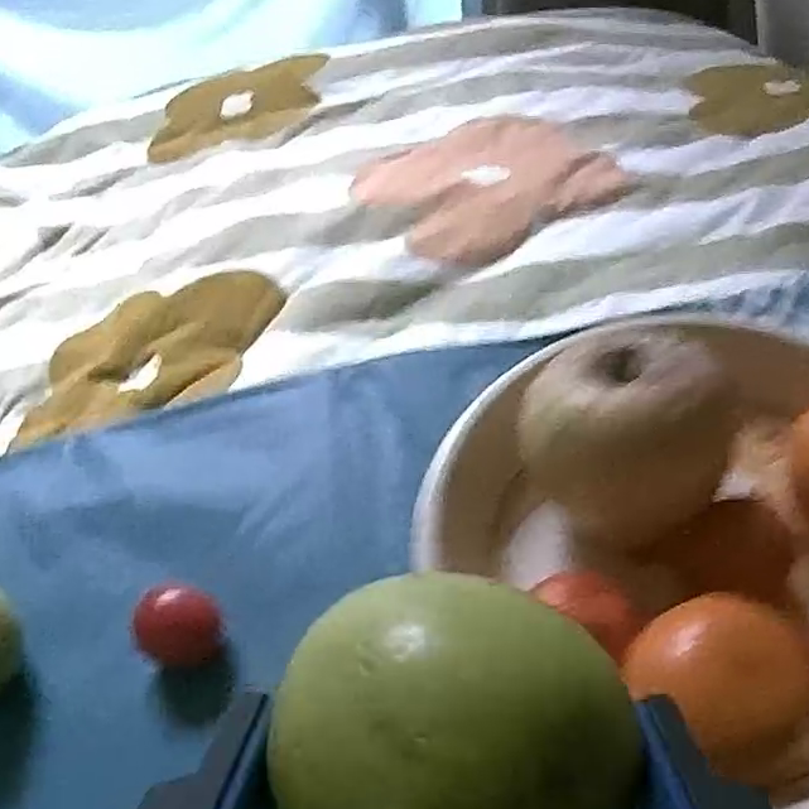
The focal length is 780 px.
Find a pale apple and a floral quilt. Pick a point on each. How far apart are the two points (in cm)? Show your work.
Pale apple: pixel (625, 446), depth ~ 22.7 cm
Floral quilt: pixel (222, 225), depth ~ 78.2 cm
Difference across the image ~ 42.3 cm
Depth difference = 78.2 - 22.7 = 55.5 cm
Straight-line distance = sqrt(difference across the image**2 + depth difference**2) = sqrt(42.3**2 + 55.5**2) = 69.8 cm
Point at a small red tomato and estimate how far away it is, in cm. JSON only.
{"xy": [177, 621], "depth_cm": 25.7}
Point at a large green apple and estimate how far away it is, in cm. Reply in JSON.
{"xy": [454, 752], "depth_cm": 8.5}
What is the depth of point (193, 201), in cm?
84.4
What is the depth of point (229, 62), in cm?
128.5
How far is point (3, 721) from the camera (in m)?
0.266
